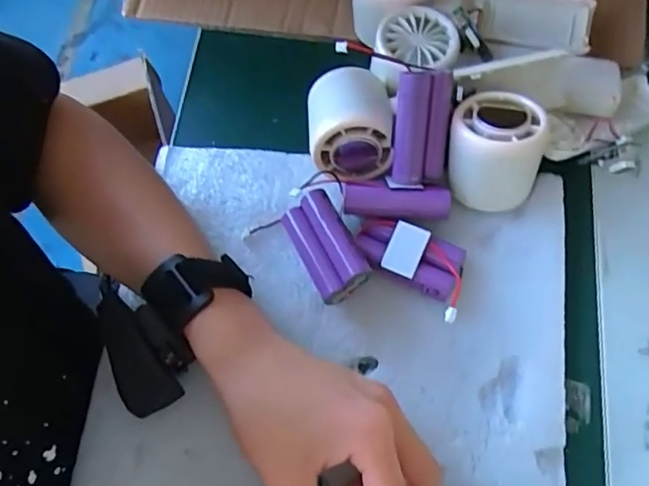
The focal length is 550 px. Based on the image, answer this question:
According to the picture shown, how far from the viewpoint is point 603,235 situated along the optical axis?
361 millimetres

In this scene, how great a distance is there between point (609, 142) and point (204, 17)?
12.24 inches

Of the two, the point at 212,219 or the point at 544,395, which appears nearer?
the point at 544,395

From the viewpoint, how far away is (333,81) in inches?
14.48

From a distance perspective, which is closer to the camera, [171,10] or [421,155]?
[421,155]

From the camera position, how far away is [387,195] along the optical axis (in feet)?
1.117

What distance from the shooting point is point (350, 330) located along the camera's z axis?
34.2cm

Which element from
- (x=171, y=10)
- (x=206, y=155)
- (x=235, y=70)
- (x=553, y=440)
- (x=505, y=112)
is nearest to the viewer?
(x=553, y=440)

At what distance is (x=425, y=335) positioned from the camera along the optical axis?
13.17 inches

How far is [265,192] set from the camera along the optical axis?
14.87 inches

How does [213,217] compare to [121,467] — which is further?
[213,217]

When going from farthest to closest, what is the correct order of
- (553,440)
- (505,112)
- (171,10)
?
(171,10)
(505,112)
(553,440)

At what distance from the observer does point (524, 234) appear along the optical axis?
355mm

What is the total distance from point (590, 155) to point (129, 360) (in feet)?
1.017

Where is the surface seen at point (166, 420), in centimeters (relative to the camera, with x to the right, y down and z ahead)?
(-9.2, 10.3, 32.2)

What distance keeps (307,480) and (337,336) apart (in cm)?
9.9

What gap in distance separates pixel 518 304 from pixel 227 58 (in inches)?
13.60

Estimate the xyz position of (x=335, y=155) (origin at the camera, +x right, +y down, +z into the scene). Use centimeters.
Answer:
(0.7, -5.7, 35.9)

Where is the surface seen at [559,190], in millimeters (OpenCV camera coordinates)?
(155, -35, 364)

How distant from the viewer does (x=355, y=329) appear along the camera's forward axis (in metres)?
0.342

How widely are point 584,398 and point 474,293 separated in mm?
89

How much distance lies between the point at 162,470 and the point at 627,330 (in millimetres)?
292

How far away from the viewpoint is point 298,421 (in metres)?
0.263
